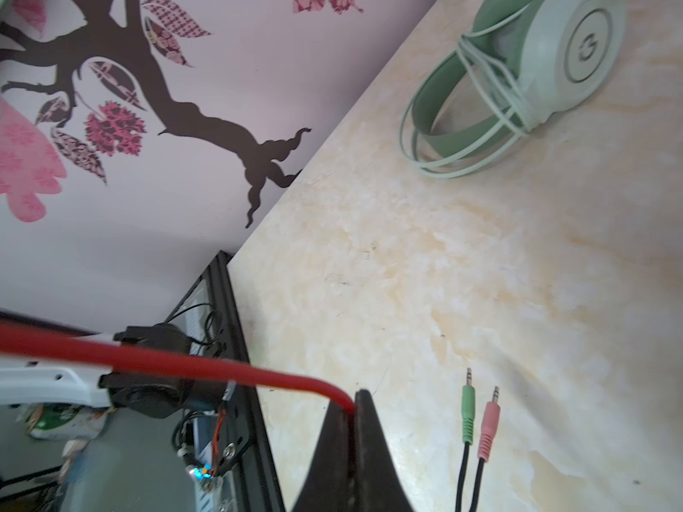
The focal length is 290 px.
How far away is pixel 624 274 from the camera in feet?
0.67

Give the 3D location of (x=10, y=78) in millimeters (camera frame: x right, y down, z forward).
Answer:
(-469, -236, 410)

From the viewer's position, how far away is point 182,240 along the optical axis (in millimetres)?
629

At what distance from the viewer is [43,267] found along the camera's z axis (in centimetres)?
54.6

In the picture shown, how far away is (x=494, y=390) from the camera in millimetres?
225

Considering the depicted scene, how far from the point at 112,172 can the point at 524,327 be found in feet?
2.14

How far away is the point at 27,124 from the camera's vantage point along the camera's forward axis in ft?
1.45

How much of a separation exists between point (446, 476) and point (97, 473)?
2.256 feet

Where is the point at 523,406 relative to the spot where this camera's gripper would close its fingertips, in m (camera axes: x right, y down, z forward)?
(0.133, 0.058, 0.117)

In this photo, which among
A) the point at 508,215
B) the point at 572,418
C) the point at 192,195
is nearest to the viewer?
the point at 572,418

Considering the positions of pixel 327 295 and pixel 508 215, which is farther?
pixel 327 295

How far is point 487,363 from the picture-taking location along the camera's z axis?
0.24 metres

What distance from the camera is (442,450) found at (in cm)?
23.6

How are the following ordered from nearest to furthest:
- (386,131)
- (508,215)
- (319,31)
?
(508,215) → (386,131) → (319,31)

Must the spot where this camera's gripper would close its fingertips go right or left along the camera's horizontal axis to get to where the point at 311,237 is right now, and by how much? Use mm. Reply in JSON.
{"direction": "left", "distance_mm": 51}

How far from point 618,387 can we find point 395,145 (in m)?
0.36

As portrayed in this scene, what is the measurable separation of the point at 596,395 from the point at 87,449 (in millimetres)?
899

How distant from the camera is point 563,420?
197 mm

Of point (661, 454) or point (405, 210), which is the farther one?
point (405, 210)

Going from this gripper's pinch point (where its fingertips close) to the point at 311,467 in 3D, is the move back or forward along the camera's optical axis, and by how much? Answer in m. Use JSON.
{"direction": "back", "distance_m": 0.030}

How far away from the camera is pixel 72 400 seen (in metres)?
0.31

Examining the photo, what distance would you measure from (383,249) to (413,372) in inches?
5.58

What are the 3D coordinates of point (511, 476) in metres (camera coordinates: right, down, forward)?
(0.119, 0.143, 0.203)

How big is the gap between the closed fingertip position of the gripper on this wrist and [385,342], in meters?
0.22

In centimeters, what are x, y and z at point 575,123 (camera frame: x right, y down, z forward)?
(23.1, -12.3, 27.1)

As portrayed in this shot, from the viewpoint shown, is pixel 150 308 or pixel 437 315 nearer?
pixel 437 315

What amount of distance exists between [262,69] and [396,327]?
19.79 inches
